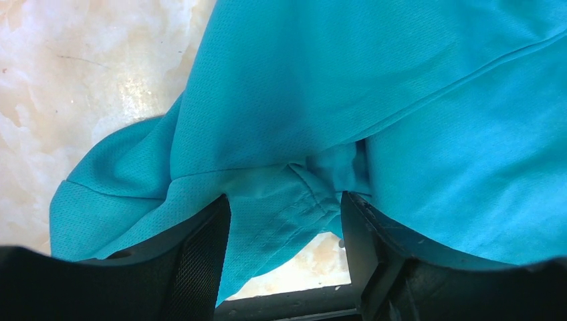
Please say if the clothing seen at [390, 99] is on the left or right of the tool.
Right.
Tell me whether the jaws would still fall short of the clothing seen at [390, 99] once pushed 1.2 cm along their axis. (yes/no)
Yes.
